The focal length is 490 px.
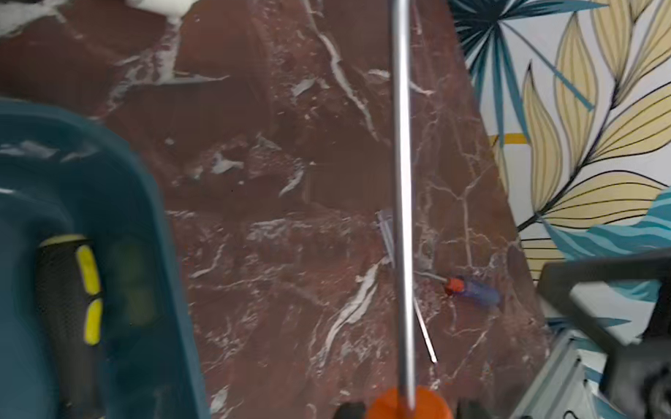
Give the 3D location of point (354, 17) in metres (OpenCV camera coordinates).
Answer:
(0.022, -0.195, 0.514)

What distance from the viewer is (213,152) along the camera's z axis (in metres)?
0.356

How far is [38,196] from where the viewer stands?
269 millimetres

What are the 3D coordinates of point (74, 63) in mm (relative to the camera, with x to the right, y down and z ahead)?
(-148, -82, 303)

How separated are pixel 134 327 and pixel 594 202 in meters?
0.629

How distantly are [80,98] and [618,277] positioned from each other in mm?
298

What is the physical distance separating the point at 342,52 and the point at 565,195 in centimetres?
42.1

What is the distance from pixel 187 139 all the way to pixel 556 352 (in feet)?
1.919

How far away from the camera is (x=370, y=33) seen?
531mm

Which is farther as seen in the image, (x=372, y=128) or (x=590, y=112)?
(x=590, y=112)

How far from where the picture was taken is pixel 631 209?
2.101 feet

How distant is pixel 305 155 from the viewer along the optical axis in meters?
0.419

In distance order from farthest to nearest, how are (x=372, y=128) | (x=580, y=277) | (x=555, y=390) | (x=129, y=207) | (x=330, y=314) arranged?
(x=555, y=390)
(x=372, y=128)
(x=330, y=314)
(x=129, y=207)
(x=580, y=277)

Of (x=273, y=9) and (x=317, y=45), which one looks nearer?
(x=273, y=9)

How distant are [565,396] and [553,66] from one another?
0.436 m

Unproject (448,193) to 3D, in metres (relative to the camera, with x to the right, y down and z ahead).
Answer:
(0.137, -0.020, 0.572)

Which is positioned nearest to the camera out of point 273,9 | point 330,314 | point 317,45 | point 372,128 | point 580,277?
point 580,277

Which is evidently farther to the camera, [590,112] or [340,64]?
[590,112]

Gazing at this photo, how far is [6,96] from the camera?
0.278 metres

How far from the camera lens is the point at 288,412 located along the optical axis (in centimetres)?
35.7

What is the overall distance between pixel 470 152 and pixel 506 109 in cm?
15.2

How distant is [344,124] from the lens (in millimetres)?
465

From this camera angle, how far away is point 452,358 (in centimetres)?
50.6
